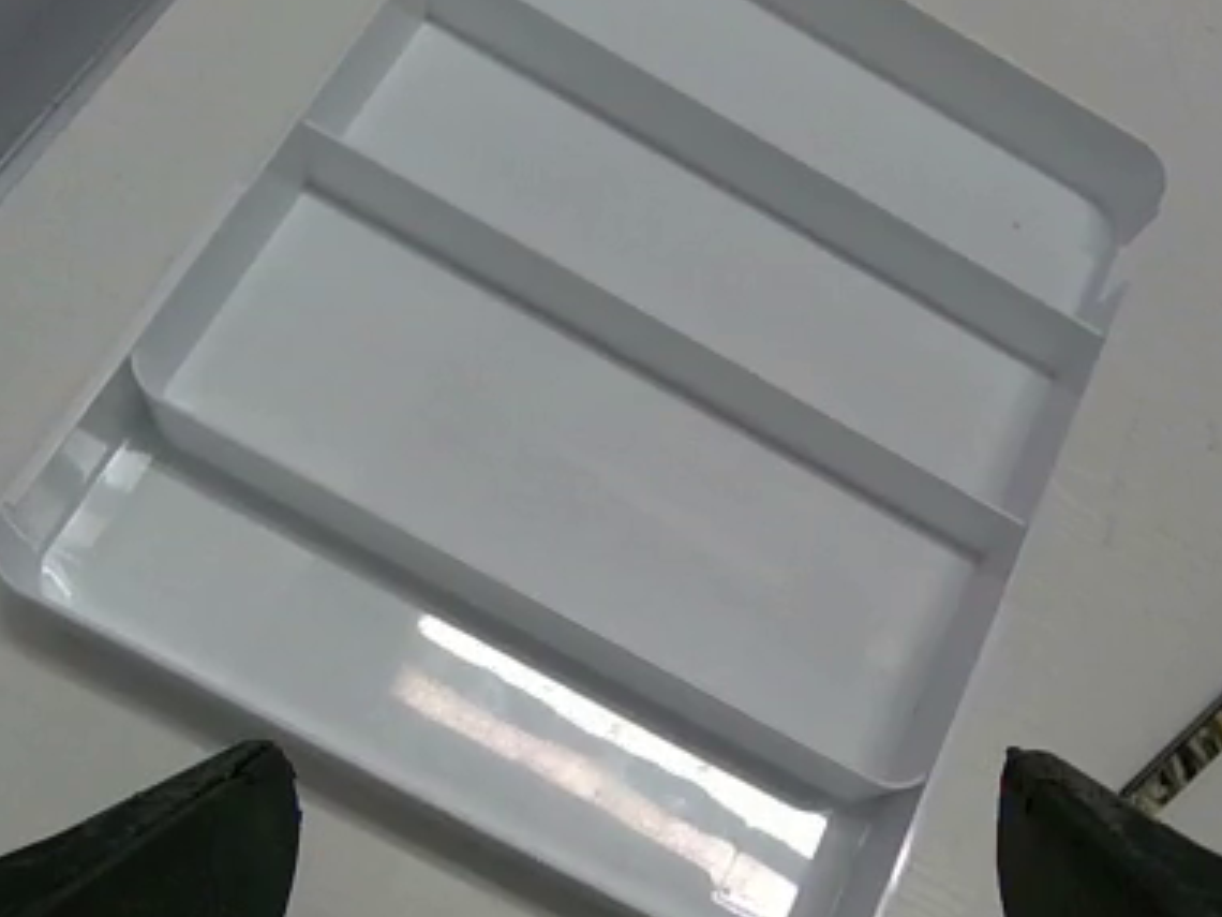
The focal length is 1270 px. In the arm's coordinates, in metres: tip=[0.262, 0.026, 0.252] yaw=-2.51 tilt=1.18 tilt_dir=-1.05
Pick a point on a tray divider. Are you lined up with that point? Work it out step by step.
Tray divider: pixel (464, 4)
Where the gripper would land if it went straight down: (457, 903)
Gap right in the picture ≈ -0.018 m
Gap up in the picture ≈ 0.299 m
Picture right, in the arm's axes = (cos(yaw), sin(yaw)) = (cos(-2.51), sin(-2.51)) = (-0.807, -0.590)
Picture up, in the arm's axes = (-sin(yaw), cos(yaw)) = (0.590, -0.807)
Move = gap right × picture right + gap up × picture up = -0.018 × (-0.807, -0.590) + 0.299 × (0.590, -0.807) = (0.191, -0.231) m
Target = tip + move = (0.262, 0.026) + (0.191, -0.231) = (0.453, -0.205) m
Distance to move = √(0.191² + (-0.231)²) = 0.300 m
Lined up (within 0.02 m)? 0.300 ≥ 0.02, so no
